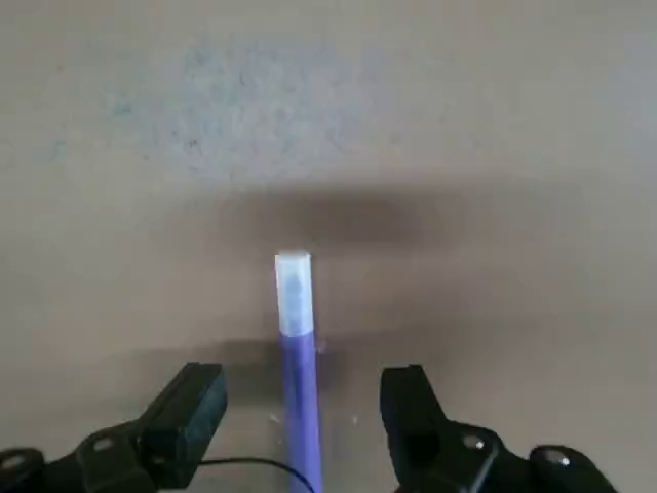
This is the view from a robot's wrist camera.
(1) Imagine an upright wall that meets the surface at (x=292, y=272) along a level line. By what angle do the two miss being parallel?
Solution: 80 degrees
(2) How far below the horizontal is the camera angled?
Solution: 79 degrees
